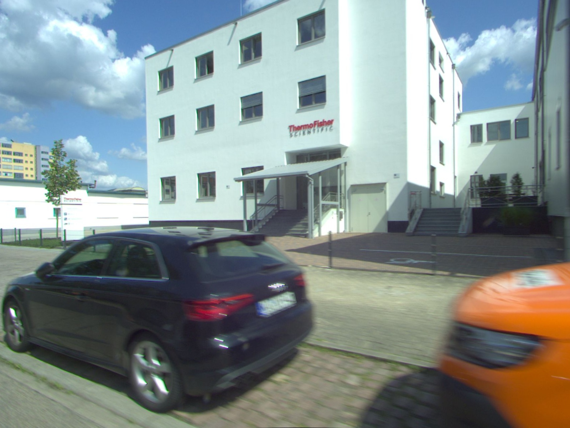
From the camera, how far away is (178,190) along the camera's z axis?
88.2ft

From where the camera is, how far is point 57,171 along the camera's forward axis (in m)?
20.0

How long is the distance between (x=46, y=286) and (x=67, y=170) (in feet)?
62.5

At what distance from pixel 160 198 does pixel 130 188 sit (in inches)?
770

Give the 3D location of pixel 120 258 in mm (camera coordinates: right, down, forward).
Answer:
(-1579, 409, 3415)

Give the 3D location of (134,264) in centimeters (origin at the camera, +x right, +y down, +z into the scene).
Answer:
(-150, 49, 353)

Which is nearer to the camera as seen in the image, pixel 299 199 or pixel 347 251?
pixel 347 251

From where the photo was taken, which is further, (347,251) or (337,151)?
(337,151)

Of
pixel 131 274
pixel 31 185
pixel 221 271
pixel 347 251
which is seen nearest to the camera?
pixel 131 274

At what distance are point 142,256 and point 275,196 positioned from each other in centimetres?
1704

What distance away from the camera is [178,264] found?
290 cm

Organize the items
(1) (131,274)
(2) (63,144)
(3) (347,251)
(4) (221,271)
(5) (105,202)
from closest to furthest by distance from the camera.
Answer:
1. (1) (131,274)
2. (4) (221,271)
3. (3) (347,251)
4. (2) (63,144)
5. (5) (105,202)

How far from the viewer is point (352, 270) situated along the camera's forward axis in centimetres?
829

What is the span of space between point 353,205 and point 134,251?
17.0 meters

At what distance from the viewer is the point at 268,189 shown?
22.0m

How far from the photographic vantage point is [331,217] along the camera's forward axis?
18.4 m

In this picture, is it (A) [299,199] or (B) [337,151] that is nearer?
(B) [337,151]

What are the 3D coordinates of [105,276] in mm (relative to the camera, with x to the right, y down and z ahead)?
(-1675, 564, 3331)

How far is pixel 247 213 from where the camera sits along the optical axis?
22.8m

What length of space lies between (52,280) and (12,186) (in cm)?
3233

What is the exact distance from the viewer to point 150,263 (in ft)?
12.0

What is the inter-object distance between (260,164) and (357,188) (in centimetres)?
652

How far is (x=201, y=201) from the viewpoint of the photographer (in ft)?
83.5
